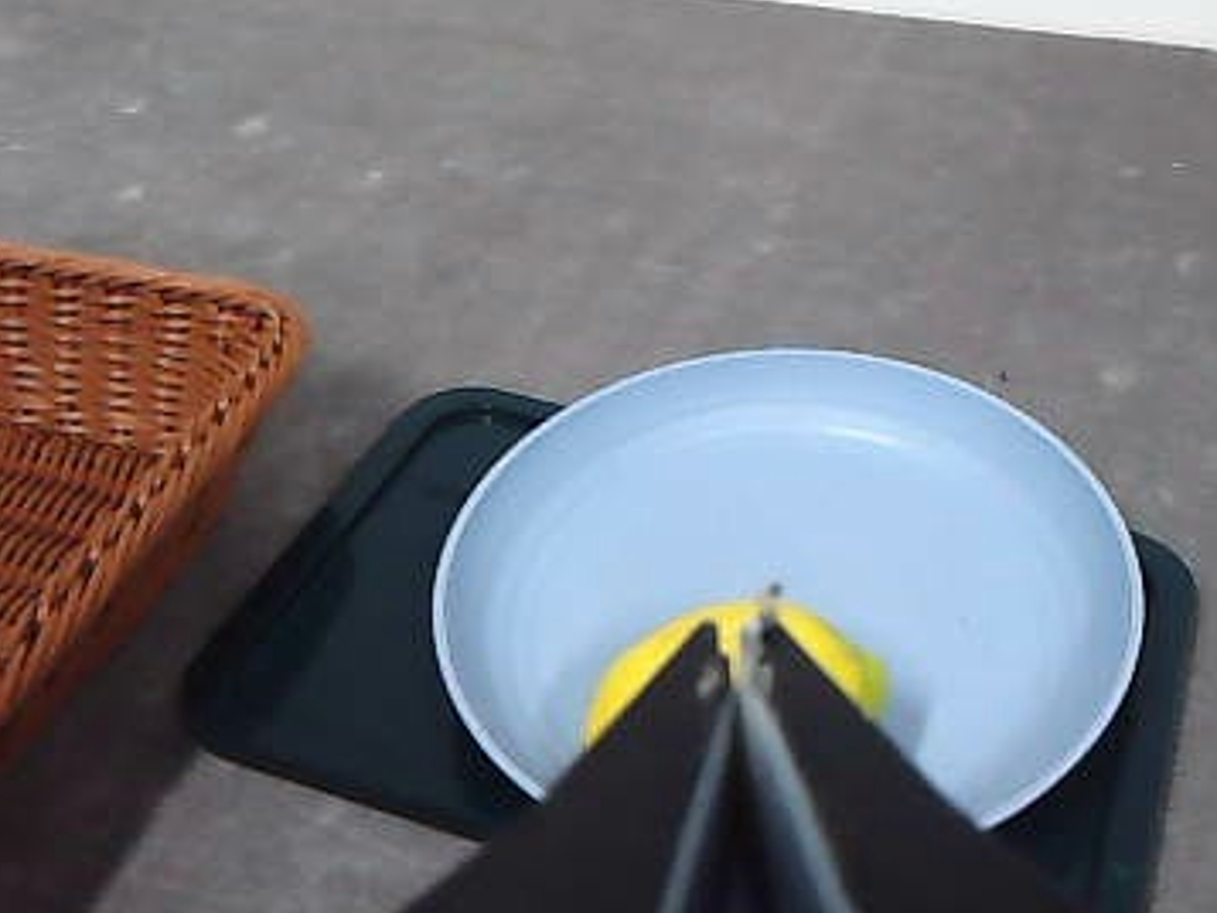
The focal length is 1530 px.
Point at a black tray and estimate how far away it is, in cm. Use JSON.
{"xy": [318, 693], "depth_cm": 43.5}
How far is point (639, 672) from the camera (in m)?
0.377
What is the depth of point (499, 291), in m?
0.597
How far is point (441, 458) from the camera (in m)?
0.514
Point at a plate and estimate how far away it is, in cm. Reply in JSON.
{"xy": [881, 488], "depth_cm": 48.4}
